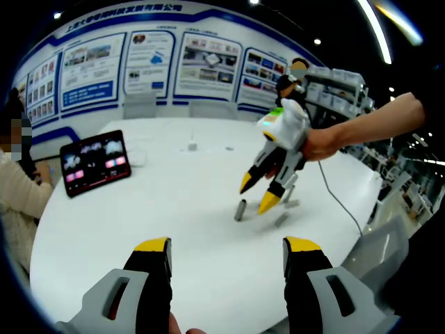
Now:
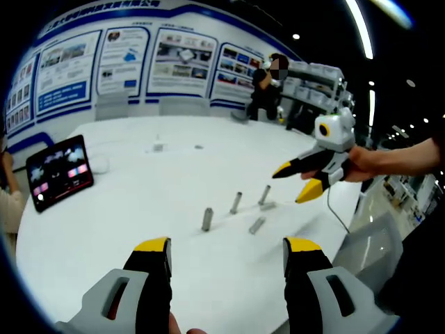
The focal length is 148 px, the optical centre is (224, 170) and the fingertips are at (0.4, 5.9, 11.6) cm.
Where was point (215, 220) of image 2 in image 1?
[246, 213]
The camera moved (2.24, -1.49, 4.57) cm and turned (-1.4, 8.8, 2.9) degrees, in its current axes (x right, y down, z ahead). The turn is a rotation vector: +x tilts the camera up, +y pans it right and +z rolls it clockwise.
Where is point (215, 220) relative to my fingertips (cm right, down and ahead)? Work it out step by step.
In image 1: (246, 213)
Lens distortion: too large to triangulate
Estimated depth ≈ 29.7 cm
Right of the camera ≈ -1.9 cm
Down from the camera ≈ 10.6 cm
Offset = (right, down, depth) − fingertips = (-1.9, 10.6, 29.7) − (0.4, 5.9, 11.6) = (-2.3, 4.7, 18.1) cm
Between the fingers? no
